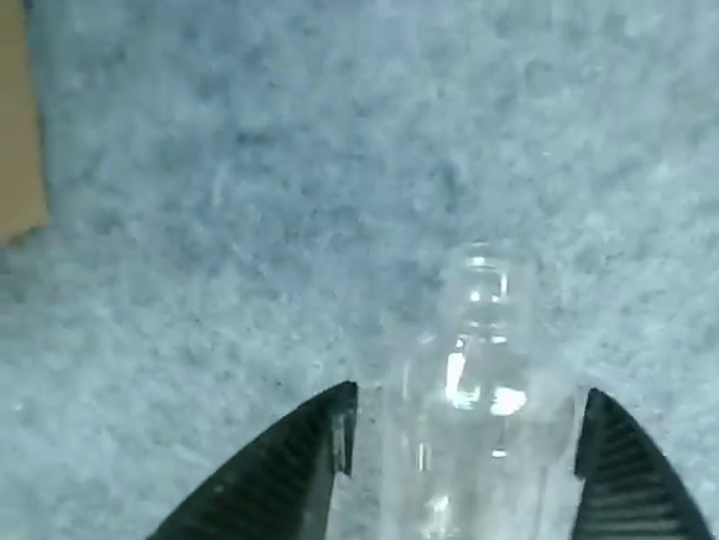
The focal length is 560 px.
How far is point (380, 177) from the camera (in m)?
0.12
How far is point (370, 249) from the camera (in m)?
0.13
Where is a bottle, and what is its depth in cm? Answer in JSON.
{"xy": [477, 432], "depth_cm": 14.3}
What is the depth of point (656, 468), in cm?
9.9
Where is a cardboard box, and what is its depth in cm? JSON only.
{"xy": [22, 204], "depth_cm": 11.9}
